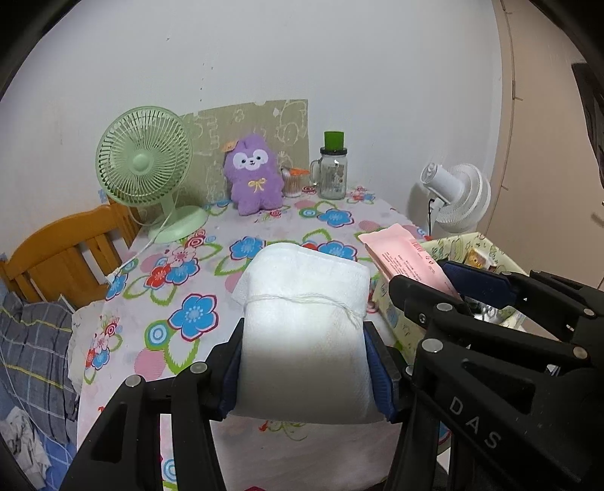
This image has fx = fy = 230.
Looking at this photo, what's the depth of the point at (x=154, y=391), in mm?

62

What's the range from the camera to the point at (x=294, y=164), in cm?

67.4

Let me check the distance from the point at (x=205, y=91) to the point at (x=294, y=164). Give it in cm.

35.9

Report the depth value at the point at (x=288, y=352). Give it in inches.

3.5

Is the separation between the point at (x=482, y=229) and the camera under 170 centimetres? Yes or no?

yes

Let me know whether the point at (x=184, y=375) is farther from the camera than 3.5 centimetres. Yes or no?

yes

